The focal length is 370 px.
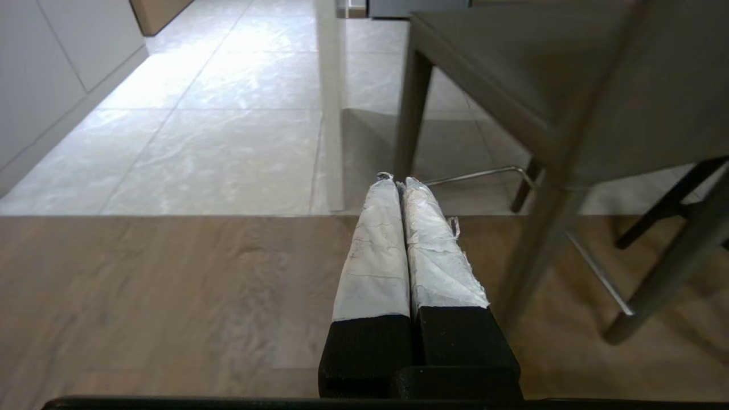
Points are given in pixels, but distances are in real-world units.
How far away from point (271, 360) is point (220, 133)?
894mm

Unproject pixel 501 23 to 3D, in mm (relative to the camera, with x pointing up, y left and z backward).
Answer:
(291, -214, -571)

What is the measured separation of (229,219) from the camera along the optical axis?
40.73 inches

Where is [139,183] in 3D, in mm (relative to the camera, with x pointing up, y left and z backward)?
(79, 690, -1123)

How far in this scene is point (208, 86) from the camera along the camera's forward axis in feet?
5.225

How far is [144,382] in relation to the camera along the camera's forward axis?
72.5cm

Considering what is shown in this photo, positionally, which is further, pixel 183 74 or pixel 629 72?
pixel 183 74

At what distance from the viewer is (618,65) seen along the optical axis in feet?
0.918

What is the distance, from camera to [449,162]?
4.103ft

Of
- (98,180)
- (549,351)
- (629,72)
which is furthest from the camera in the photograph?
(98,180)

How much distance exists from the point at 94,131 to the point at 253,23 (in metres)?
1.209

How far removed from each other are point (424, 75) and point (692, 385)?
32.42 inches

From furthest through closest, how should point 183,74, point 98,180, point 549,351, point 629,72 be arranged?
1. point 183,74
2. point 98,180
3. point 549,351
4. point 629,72

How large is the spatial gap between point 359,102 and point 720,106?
1.289 metres

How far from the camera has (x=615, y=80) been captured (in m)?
0.284

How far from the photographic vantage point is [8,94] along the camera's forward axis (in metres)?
1.089

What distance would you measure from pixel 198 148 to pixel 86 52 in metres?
0.622

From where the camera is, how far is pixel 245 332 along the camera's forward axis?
80.2cm

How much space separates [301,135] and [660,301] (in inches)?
44.21

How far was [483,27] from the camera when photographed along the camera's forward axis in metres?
0.558

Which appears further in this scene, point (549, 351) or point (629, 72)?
point (549, 351)

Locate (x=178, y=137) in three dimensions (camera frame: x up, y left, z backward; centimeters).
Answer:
(25.8, 66.5, -131.1)

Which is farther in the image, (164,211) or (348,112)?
(348,112)
